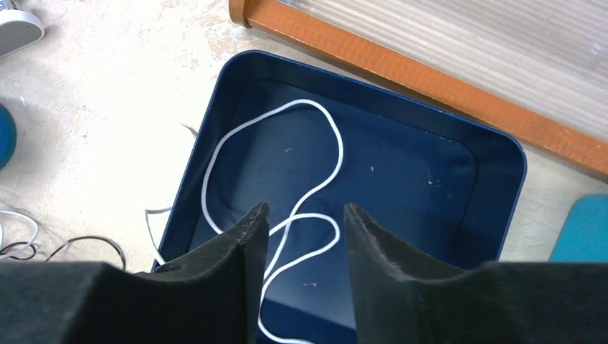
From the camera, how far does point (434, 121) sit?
0.20m

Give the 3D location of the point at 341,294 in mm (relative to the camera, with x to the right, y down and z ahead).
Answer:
(23, 86, 228)

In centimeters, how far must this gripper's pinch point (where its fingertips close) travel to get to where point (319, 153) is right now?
8.6

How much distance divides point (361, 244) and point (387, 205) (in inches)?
5.50

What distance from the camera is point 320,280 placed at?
0.23m

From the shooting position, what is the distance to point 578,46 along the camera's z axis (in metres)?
0.23

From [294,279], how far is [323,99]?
5.25 inches

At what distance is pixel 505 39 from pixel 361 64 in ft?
0.39

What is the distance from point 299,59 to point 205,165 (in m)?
0.10

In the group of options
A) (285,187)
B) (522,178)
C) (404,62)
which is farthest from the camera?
(285,187)

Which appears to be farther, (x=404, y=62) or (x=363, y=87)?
(x=404, y=62)

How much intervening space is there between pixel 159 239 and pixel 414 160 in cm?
19.8

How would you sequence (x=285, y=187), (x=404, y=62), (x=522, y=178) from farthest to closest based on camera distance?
(x=285, y=187), (x=404, y=62), (x=522, y=178)

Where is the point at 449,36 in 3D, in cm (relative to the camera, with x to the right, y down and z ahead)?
(10.5, -10.5, 23.1)

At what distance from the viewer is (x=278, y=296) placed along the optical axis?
228mm

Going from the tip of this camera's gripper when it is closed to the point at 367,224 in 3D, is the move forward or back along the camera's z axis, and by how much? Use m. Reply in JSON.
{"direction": "back", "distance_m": 0.038}

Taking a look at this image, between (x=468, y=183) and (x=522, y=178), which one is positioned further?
(x=468, y=183)

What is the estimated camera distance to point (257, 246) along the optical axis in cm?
10.4

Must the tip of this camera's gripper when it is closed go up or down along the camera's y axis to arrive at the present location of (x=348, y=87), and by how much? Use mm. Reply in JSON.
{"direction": "up", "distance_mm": 69}

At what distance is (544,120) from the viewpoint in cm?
20.8

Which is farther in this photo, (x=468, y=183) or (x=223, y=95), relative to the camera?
(x=468, y=183)

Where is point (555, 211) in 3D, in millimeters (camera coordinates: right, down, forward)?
(183, 26, 230)

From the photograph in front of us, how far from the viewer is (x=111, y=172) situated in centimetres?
23.2

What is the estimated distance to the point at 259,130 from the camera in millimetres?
230

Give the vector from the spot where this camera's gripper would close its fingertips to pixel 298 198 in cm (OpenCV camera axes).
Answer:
(-0.7, 0.1, 8.0)

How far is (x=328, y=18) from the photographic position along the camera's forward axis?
0.23 meters

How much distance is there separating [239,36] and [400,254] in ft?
0.69
